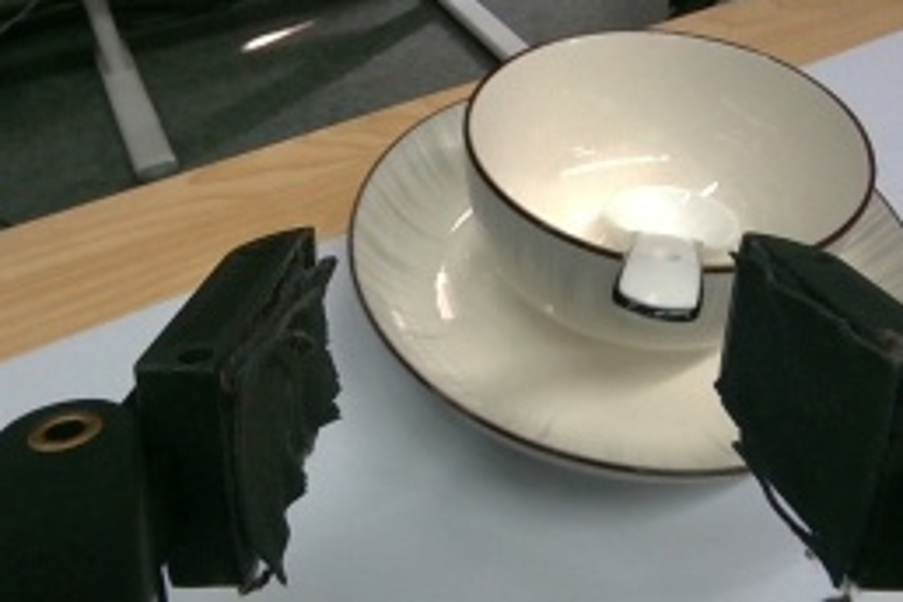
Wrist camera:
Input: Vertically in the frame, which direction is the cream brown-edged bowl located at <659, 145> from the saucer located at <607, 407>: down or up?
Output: Up.
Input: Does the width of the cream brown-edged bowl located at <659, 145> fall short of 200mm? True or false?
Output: True.
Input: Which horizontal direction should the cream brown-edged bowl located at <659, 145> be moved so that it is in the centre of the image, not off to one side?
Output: Left.
